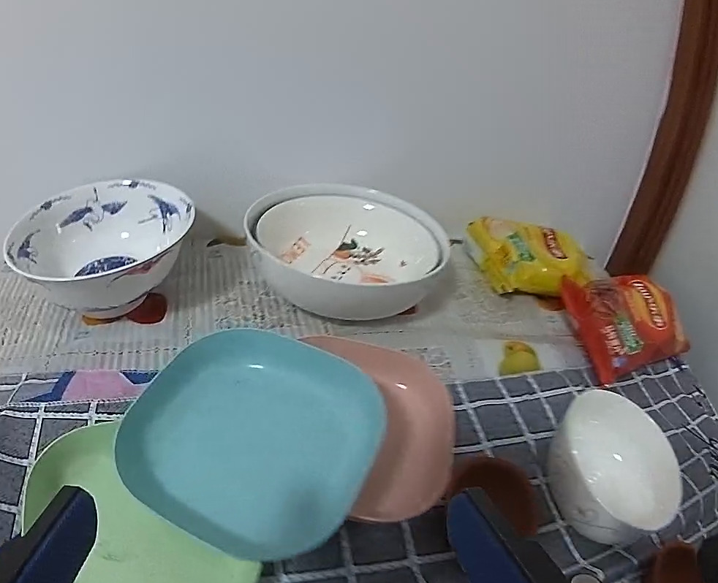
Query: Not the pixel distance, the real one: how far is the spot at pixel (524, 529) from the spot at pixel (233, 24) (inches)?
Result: roughly 19.4 in
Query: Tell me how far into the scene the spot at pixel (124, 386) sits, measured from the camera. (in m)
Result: roughly 0.297 m
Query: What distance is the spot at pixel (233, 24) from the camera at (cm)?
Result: roughly 38.1 cm
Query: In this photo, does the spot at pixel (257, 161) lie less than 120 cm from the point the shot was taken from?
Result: yes
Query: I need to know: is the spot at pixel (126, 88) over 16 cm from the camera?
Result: yes
